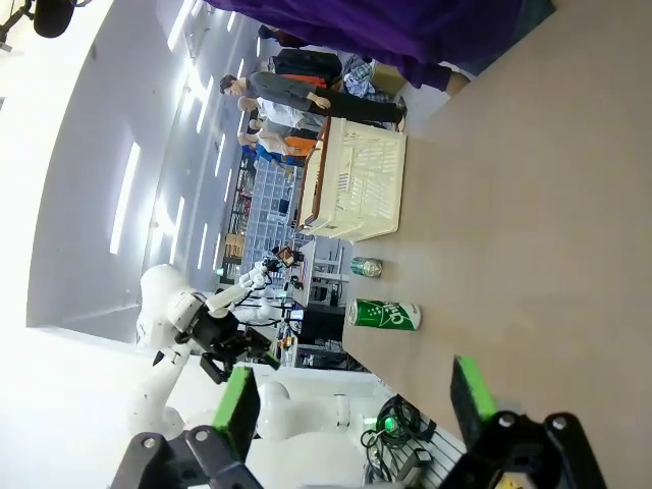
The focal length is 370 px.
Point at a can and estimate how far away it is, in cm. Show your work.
Location: (381, 315)
Endpoints: (383, 328), (385, 302)
Size in pixels = sqrt((385 - 383)^2 + (328 - 302)^2) = 26 px
Actual size ≈ 4.9 cm
Distance from the camera = focal length * actual size / size in pixels = 370 * 4.9 / 26 = 69.7 cm
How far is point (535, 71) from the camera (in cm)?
39.4
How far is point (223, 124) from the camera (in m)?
5.977
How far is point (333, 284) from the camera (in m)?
4.566
